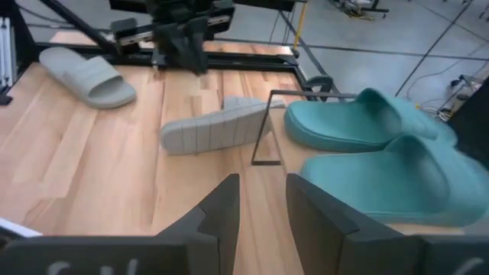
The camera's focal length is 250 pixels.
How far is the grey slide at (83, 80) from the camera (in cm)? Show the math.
Real size ≈ 10.5 cm
Edge pixels: (73, 92), (102, 59)
Size in pixels = √((102 − 73)² + (92 − 59)²) = 44 px
Distance = focal length × real size / size in pixels = 250 × 10.5 / 44 = 59.7 cm
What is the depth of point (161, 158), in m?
0.487
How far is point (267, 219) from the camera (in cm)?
42.7
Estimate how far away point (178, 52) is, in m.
0.355
